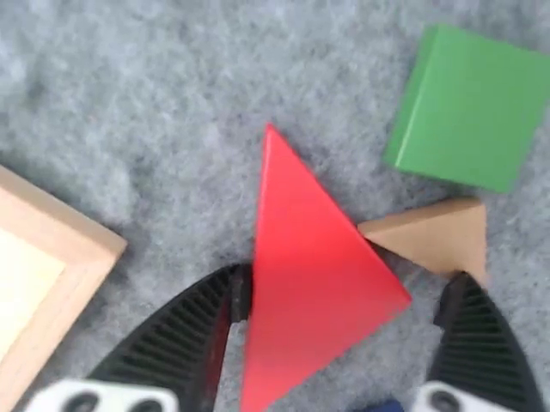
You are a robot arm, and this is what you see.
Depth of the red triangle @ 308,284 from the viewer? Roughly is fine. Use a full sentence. From the look of it, the red triangle @ 308,284 is 111 millimetres from the camera.
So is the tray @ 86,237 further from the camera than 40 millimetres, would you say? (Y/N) Y.
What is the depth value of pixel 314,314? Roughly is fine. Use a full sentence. In this image, the depth of pixel 314,314 is roughly 115 millimetres.
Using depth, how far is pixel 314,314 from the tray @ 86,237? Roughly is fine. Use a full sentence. A straight line from pixel 314,314 to the tray @ 86,237 would be 66 millimetres long.
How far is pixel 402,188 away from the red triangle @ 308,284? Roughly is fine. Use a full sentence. Going straight from pixel 402,188 to the red triangle @ 308,284 covers 39 millimetres.
